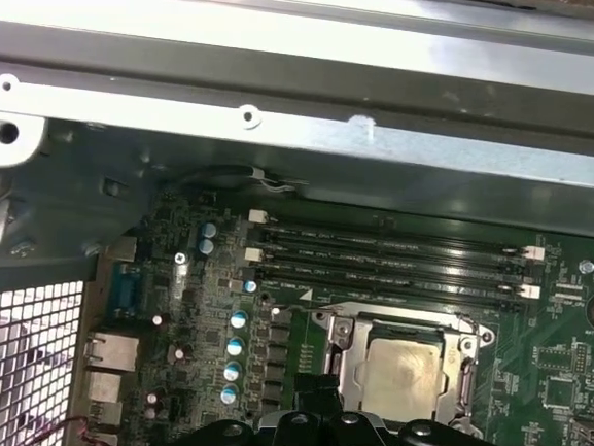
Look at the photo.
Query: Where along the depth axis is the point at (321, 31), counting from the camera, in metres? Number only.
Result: 0.263
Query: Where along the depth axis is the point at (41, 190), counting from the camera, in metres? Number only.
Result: 0.108
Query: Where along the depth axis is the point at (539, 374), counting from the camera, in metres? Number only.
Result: 0.228
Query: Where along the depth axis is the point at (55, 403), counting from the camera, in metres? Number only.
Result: 0.176
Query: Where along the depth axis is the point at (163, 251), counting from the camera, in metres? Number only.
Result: 0.228
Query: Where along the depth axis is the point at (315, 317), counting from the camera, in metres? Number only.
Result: 0.227
